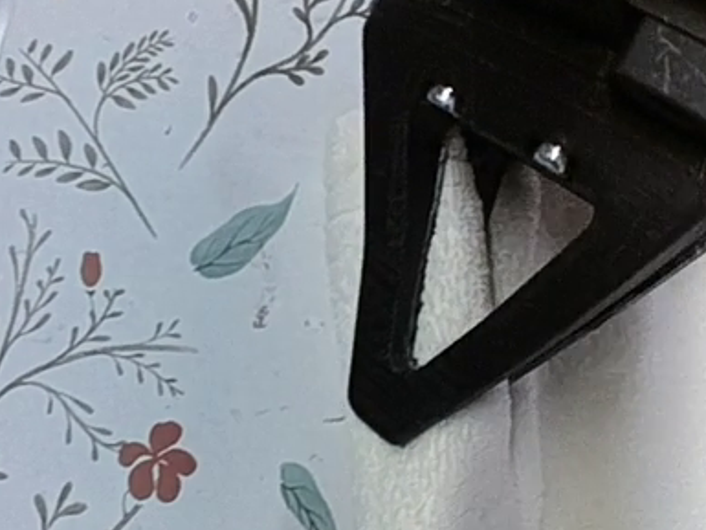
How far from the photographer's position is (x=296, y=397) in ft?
0.470

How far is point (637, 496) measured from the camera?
5.74 inches

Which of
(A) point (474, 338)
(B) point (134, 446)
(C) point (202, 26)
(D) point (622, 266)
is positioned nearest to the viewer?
(D) point (622, 266)

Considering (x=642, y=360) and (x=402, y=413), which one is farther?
(x=642, y=360)

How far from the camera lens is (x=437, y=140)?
0.375ft

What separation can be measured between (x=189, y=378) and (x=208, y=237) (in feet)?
0.112

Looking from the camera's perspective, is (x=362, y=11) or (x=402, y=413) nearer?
(x=402, y=413)

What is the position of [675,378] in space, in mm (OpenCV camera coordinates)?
(88, 29, 153)

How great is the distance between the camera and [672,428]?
0.151 meters

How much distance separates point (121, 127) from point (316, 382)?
3.18 inches

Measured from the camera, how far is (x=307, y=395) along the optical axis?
0.144 m

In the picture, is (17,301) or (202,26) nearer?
(17,301)

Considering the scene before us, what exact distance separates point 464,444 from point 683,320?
0.083 metres

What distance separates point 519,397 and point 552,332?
5.6cm

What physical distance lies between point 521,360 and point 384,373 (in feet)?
0.094

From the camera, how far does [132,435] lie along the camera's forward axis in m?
0.135

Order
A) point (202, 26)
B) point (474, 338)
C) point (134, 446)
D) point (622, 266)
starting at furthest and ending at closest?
point (202, 26) > point (134, 446) > point (474, 338) > point (622, 266)

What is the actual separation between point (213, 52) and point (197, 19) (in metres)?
0.012

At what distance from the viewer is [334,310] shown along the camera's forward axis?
148mm

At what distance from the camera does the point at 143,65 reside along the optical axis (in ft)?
0.507

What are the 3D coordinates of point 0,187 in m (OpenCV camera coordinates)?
(-0.089, -0.021, 0.141)

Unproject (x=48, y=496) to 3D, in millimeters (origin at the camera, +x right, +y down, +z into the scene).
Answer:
(-71, 54, 128)

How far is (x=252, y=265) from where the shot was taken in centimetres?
14.8
